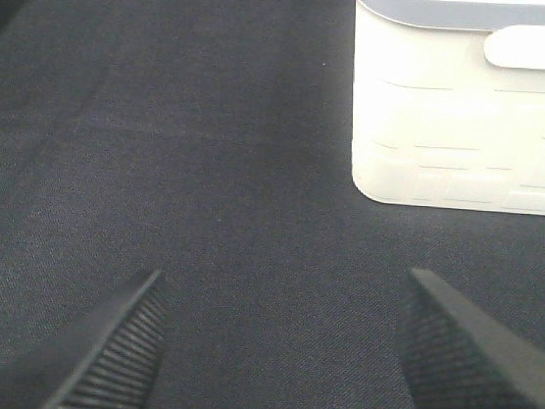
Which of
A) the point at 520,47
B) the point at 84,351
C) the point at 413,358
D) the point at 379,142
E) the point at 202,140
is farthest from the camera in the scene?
the point at 202,140

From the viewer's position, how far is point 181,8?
632mm

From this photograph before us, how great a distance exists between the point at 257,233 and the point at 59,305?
167 millimetres

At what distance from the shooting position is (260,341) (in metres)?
0.37

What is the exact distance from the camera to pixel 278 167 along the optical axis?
47.4cm

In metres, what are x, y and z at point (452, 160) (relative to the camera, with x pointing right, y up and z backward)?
(0.139, 0.034, -0.376)

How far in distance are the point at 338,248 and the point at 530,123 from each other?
0.17 meters

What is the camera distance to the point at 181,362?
1.207 ft

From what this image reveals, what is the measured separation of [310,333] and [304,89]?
0.28m

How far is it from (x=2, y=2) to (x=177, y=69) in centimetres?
28.9

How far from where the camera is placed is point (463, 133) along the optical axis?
350 millimetres

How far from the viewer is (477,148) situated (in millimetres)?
361

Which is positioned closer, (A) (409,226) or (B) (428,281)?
(B) (428,281)

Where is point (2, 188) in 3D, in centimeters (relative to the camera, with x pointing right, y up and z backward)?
(-25.3, 1.5, -46.9)

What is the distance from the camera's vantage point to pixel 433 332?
0.10m

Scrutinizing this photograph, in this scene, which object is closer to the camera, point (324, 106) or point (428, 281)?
point (428, 281)

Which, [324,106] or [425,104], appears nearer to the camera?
[425,104]

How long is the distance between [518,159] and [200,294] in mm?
266

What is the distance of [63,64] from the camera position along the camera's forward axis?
1.877 feet

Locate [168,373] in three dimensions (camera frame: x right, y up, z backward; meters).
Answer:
(-0.075, -0.121, -0.363)

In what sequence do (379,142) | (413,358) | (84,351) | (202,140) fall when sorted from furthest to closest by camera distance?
(202,140) → (379,142) → (413,358) → (84,351)

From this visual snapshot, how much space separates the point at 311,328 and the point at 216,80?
303 millimetres

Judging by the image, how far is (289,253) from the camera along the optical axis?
41.7 cm
